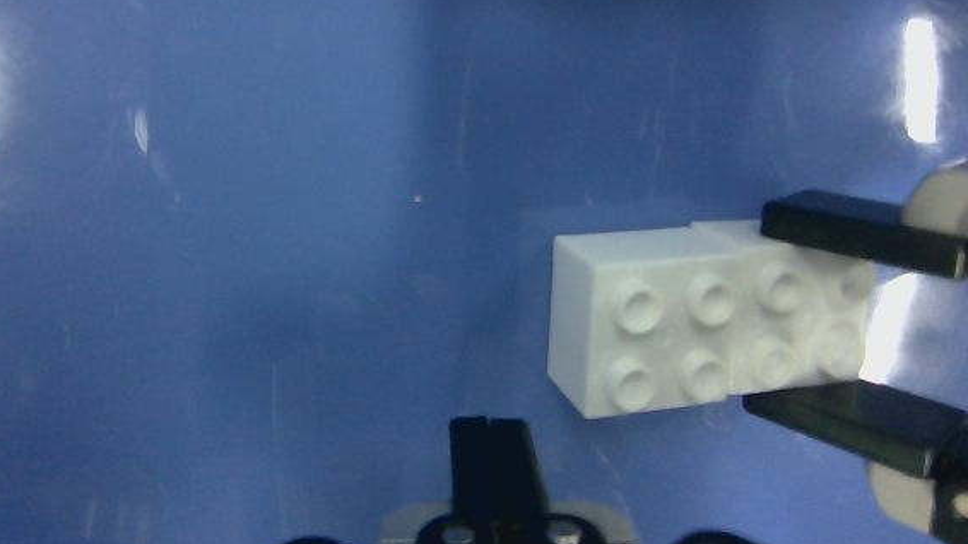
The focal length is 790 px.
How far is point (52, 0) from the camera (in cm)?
13.1
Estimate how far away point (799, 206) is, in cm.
16.0
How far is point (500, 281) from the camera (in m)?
0.165
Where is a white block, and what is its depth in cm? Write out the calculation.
Position in the image: (696, 313)
Opposite edges: (550, 329), (867, 299)
Span in pixels = √((867 − 550)² + (329 − 299)²) = 318 px
Actual span ≈ 6.5 cm
Distance from the camera = focal length × actual span / span in pixels = 790 × 6.5 / 318 = 16.1 cm
